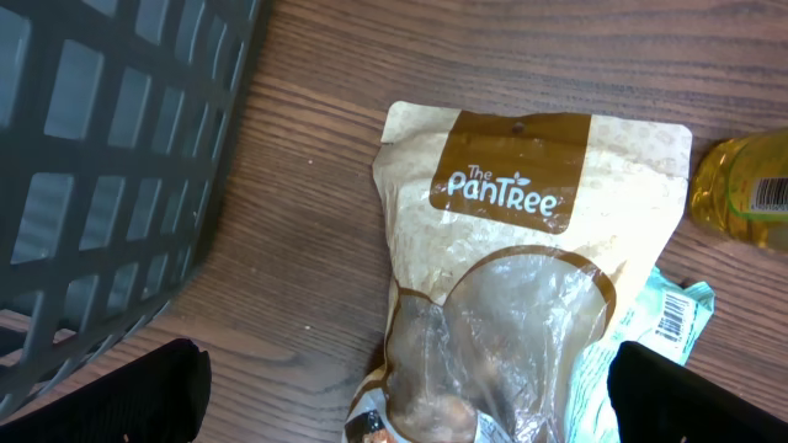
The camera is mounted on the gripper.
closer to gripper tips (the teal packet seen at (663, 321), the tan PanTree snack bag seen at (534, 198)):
the tan PanTree snack bag
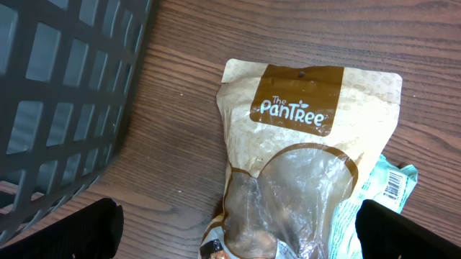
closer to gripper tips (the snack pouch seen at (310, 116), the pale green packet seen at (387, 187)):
the snack pouch
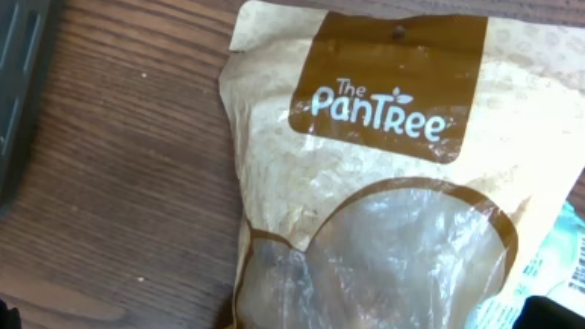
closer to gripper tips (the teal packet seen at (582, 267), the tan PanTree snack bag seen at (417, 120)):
the tan PanTree snack bag
